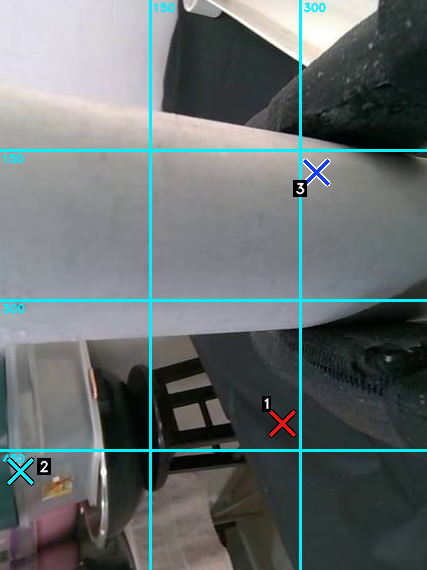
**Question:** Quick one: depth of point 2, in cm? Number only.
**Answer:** 75.2

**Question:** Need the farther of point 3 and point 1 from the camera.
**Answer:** point 1

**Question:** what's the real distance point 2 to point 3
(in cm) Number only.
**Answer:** 85.7

